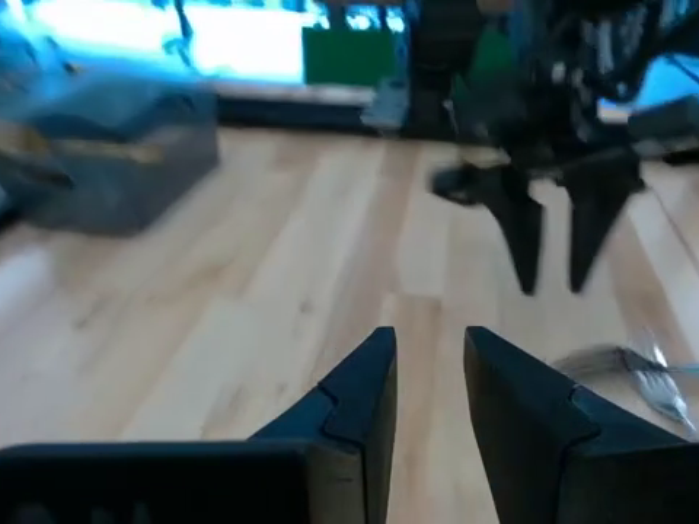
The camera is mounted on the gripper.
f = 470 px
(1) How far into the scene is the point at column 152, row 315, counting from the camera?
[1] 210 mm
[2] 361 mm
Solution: [2] 361 mm
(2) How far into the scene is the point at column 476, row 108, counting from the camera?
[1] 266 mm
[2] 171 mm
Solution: [1] 266 mm
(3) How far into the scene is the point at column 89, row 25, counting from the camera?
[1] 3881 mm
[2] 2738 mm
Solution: [1] 3881 mm
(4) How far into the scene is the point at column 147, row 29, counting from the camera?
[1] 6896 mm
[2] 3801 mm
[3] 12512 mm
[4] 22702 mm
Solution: [2] 3801 mm
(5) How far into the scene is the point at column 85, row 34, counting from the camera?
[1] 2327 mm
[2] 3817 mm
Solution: [2] 3817 mm
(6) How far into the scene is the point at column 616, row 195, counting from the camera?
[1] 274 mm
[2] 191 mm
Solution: [1] 274 mm
